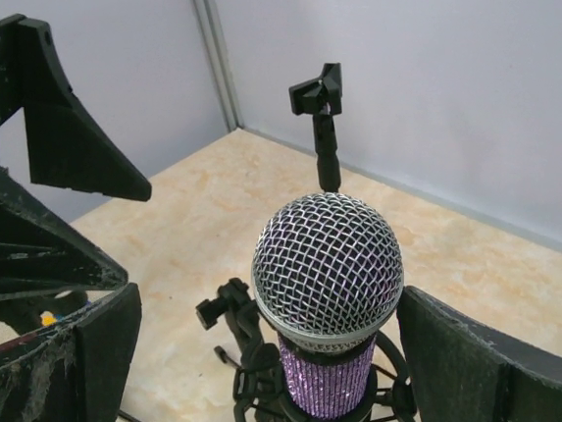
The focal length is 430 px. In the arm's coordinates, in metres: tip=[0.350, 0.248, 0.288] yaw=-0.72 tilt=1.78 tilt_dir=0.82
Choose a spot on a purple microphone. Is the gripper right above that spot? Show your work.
Purple microphone: pixel (327, 272)
Spot straight below the gripper: (268, 296)
Error right in the image ≈ 0.021 m
Error up in the image ≈ -0.008 m (measured parallel to the ground, though from here the point appears above the landing spot)
Image right, in the arm's axes = (cos(yaw), sin(yaw)) = (cos(-0.72), sin(-0.72)) = (0.752, -0.659)
Image up, in the arm's axes = (-sin(yaw), cos(yaw)) = (0.659, 0.752)
Move = error right × image right + error up × image up = 0.021 × (0.752, -0.659) + (-0.008) × (0.659, 0.752) = (0.011, -0.020) m
Target = tip + move = (0.350, 0.248) + (0.011, -0.020) = (0.361, 0.228) m
Distance to move = √(0.011² + (-0.020)²) = 0.023 m
Lined up (within 0.02 m)? 0.023 ≥ 0.02, so no
